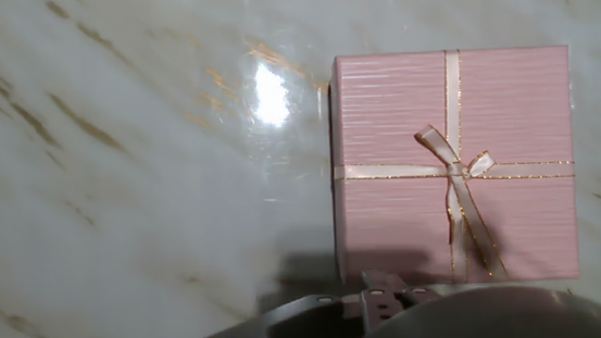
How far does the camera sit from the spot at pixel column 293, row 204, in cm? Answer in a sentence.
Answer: The camera sees the spot at pixel column 293, row 204 at a depth of 39.1 cm.
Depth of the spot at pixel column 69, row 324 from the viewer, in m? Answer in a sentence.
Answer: The distance from the camera to the spot at pixel column 69, row 324 is 0.382 m.
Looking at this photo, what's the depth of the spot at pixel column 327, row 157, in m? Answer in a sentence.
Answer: Looking through the camera, the spot at pixel column 327, row 157 is about 0.393 m away.
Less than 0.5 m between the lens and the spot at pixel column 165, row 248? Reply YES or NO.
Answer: YES
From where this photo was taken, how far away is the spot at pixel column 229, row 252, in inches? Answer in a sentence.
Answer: The distance from the camera to the spot at pixel column 229, row 252 is 15.3 in.
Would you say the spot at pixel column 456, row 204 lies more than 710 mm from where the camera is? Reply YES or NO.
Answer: NO
